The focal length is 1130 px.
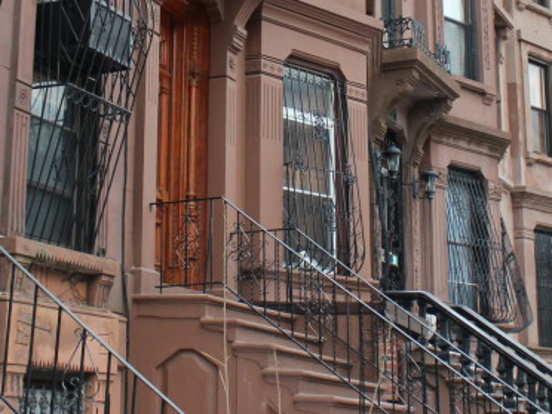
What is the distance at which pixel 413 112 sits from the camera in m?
16.6

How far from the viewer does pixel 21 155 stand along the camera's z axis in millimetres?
8856

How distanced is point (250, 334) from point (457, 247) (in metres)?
8.67

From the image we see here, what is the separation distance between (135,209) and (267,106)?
2599 mm

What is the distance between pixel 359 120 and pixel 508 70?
9318 millimetres

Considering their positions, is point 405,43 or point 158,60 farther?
point 405,43

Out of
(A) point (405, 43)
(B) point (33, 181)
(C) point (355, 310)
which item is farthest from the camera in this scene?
(A) point (405, 43)

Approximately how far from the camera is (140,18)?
33.3 ft

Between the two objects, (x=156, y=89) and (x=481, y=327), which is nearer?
(x=156, y=89)

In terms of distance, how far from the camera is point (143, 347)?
993cm

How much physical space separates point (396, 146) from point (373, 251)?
2.23 meters

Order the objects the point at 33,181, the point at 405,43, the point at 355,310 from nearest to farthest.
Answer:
the point at 33,181 < the point at 355,310 < the point at 405,43

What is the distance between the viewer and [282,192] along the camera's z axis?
1241cm

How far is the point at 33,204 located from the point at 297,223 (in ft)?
12.7

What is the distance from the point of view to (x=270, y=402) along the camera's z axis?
9.46m

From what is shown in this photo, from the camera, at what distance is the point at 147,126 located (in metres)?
10.5

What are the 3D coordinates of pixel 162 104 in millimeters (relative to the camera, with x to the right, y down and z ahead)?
(-1164, -1052, 11572)

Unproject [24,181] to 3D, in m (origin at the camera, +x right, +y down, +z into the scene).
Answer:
(-1.96, -0.20, 8.88)

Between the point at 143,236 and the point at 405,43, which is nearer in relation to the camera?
the point at 143,236

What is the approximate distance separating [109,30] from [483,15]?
423 inches

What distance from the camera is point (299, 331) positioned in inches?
450

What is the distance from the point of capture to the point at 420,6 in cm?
1704

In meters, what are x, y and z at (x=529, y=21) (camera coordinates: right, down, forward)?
(5.38, -3.94, 23.78)
